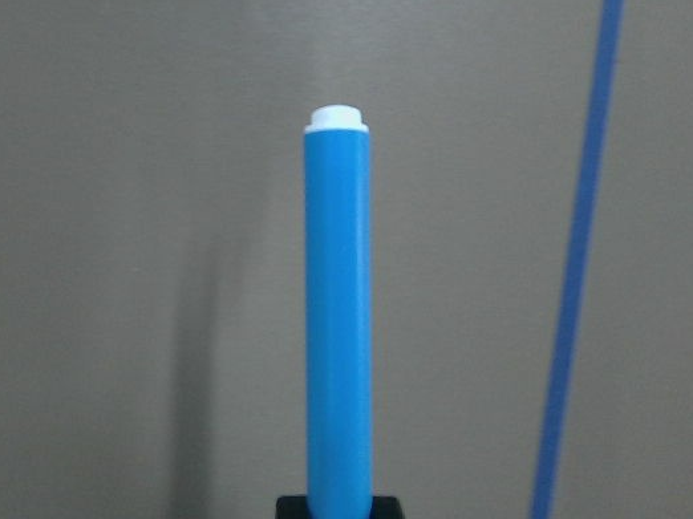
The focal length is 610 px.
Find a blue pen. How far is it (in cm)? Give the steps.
Position in the image: (335, 134)
Edges: (307, 312), (369, 311)
Size in pixels = √((369 − 307)² + (312 − 311)²) = 62 px
Actual size ≈ 1.4 cm
Depth = focal length × actual size / size in pixels = 610 × 1.4 / 62 = 13.8 cm
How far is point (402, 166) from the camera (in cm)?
26.7
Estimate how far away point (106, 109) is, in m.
0.25
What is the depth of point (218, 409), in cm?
25.5
